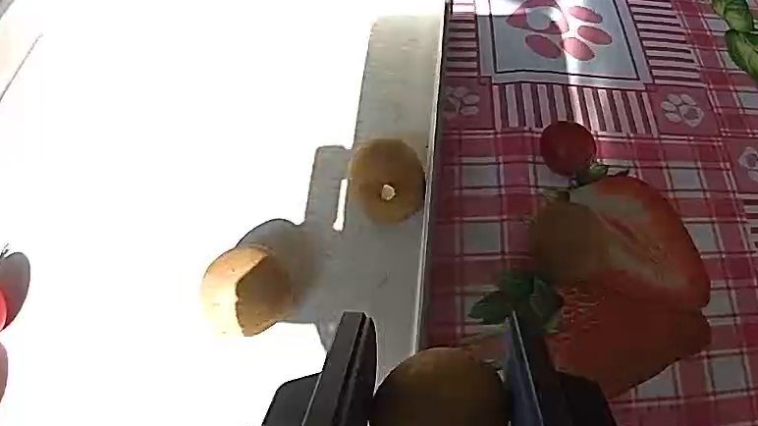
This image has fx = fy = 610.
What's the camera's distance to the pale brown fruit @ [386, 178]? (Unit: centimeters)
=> 19.0
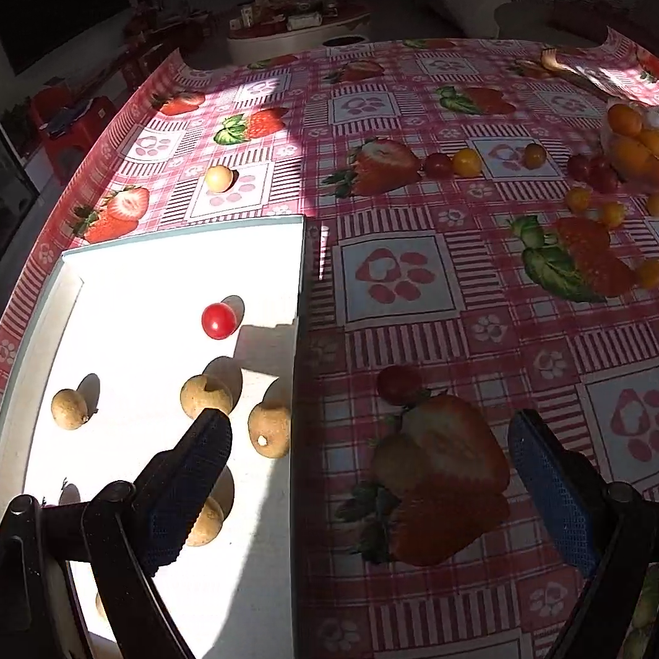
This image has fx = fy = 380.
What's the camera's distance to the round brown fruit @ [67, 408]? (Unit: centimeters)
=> 16.8
